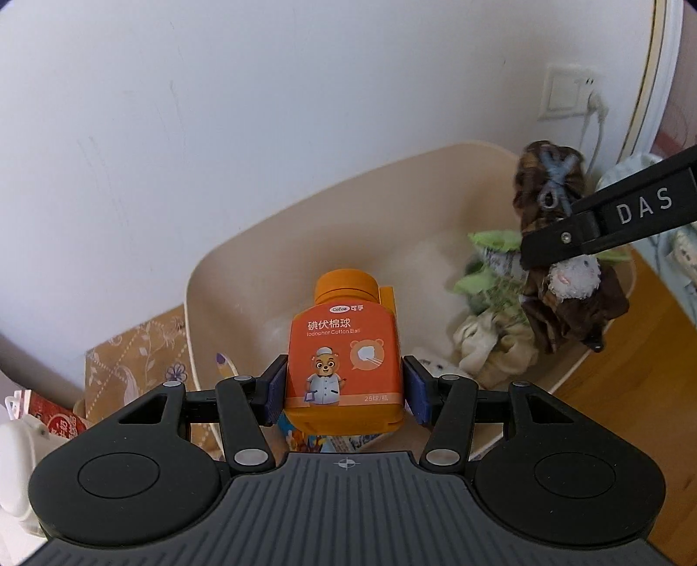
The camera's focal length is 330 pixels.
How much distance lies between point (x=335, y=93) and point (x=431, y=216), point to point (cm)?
14.1 cm
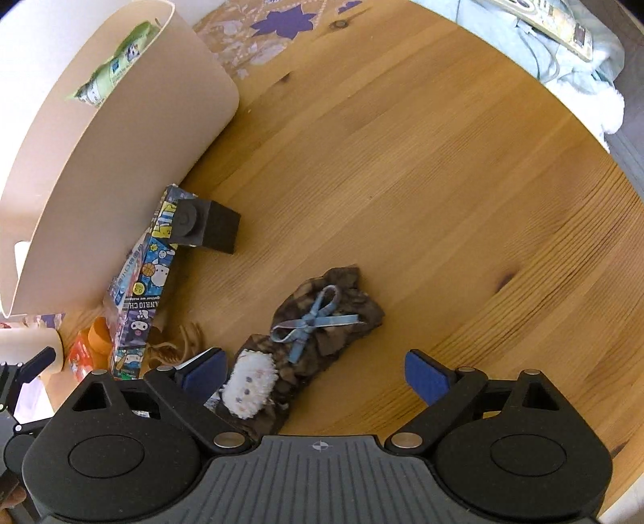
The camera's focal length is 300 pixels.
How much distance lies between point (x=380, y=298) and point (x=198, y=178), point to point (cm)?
18.4 cm
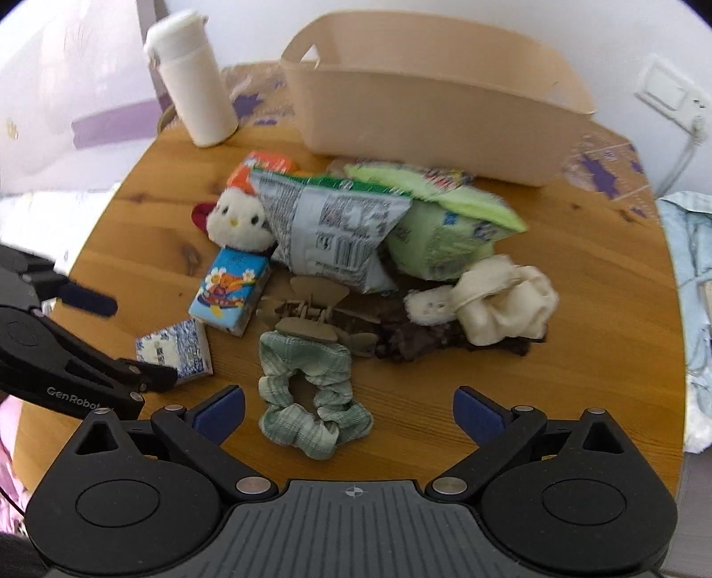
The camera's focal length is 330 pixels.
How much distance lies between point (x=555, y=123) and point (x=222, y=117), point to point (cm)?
36.1 cm
